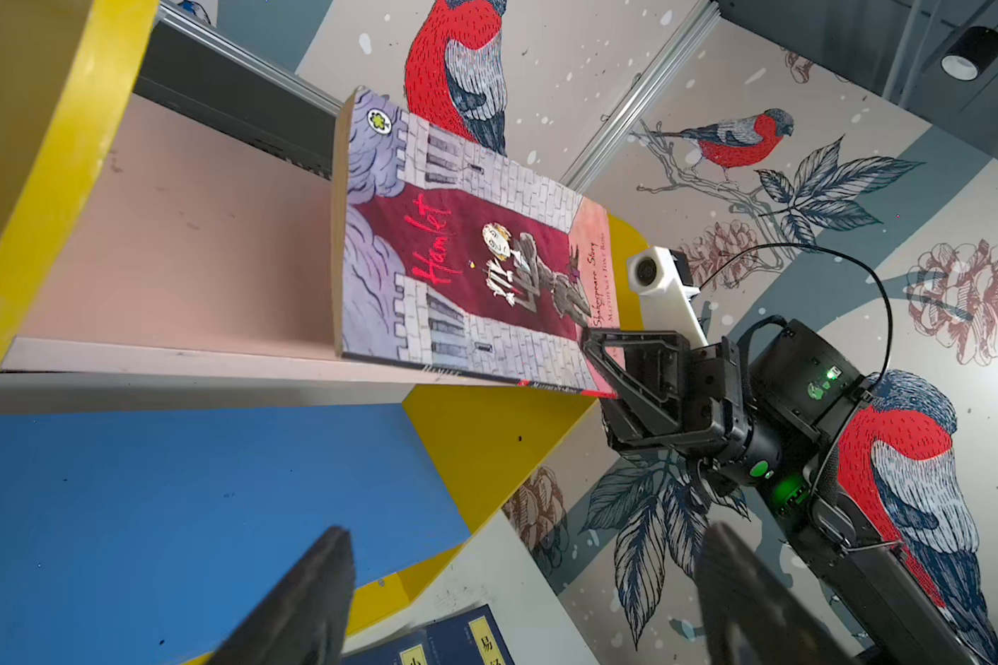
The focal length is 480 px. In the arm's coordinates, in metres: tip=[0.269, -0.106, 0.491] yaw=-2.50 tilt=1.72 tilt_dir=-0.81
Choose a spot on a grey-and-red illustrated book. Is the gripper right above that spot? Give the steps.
Grey-and-red illustrated book: at (465, 268)
Spot straight below the gripper: below the image
Offset right in the image ≈ -0.028 m
Offset up in the image ≈ 0.162 m
Image right, in the arm's axes = (cos(yaw), sin(yaw)) = (cos(-2.50), sin(-2.50)) = (-0.801, -0.598)
Image up, in the arm's axes = (-sin(yaw), cos(yaw)) = (0.598, -0.801)
Move = offset right * image right + offset up * image up = -0.028 * (-0.801, -0.598) + 0.162 * (0.598, -0.801) = (0.119, -0.113) m
New position = tip + move = (0.269, -0.106) + (0.119, -0.113) = (0.388, -0.219) m
Distance to move = sqrt(0.119^2 + (-0.113)^2) = 0.164 m
Lined up (within 0.02 m)? 0.164 >= 0.02, so no
